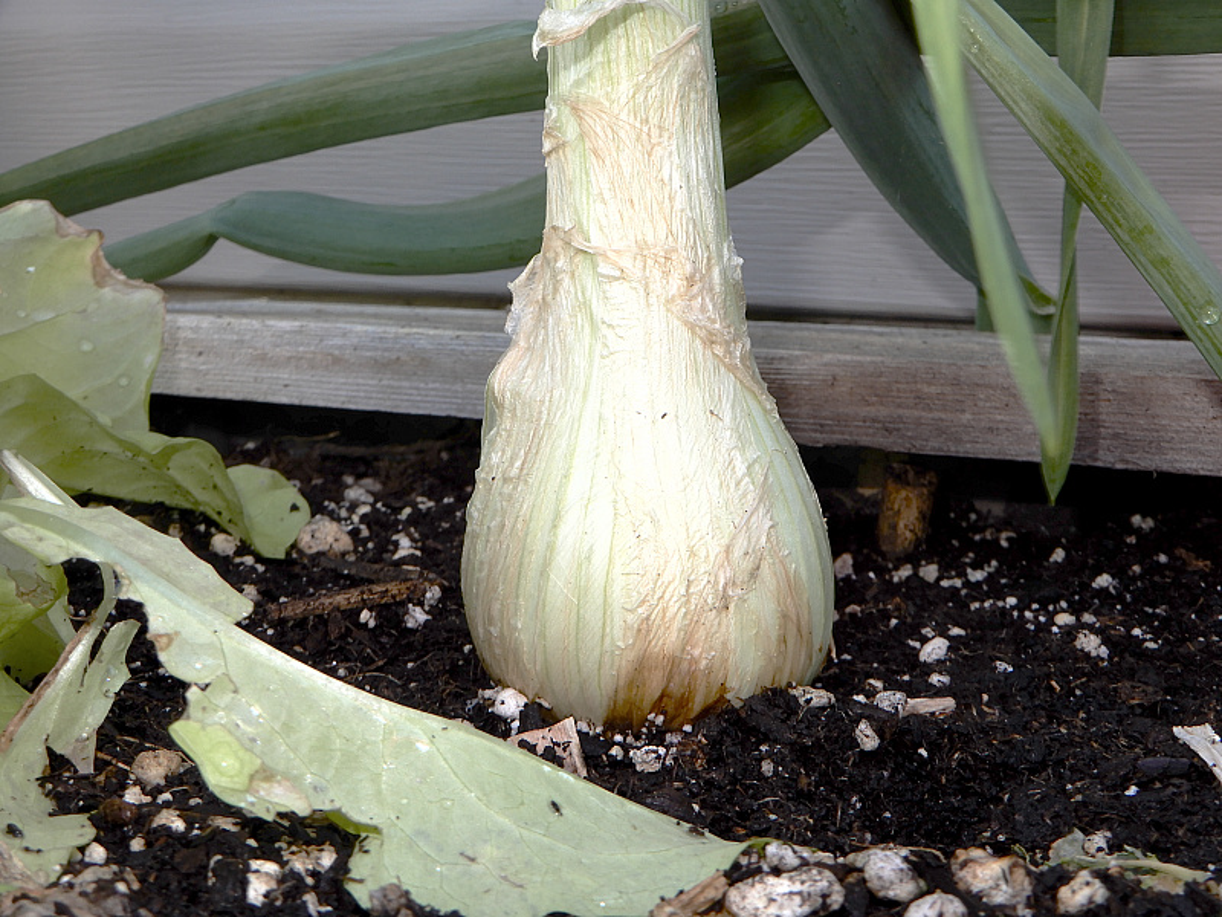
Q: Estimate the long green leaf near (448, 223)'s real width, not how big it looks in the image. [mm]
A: About 16 millimetres.
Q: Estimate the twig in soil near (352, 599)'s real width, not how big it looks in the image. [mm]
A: About 5 millimetres.
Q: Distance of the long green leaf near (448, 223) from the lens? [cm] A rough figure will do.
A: The depth is 40 centimetres.
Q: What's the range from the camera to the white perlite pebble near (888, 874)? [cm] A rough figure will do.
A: Depth: 27 centimetres.
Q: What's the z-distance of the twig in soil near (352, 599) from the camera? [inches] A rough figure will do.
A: Its depth is about 15 inches.
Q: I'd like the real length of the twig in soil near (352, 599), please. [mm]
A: Around 37 millimetres long.
